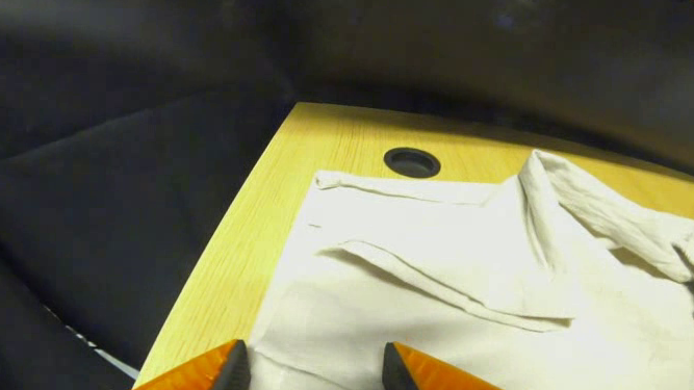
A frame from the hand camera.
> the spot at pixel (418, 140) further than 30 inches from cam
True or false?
False
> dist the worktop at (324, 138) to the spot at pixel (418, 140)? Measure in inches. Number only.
4
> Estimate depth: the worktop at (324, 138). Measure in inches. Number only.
13
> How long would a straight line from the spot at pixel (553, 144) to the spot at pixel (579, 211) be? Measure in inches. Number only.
8
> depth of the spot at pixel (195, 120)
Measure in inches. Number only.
14
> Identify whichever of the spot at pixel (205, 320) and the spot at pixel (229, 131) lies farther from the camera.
spot at pixel (229, 131)
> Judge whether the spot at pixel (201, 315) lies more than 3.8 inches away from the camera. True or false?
True
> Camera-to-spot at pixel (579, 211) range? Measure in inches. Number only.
8
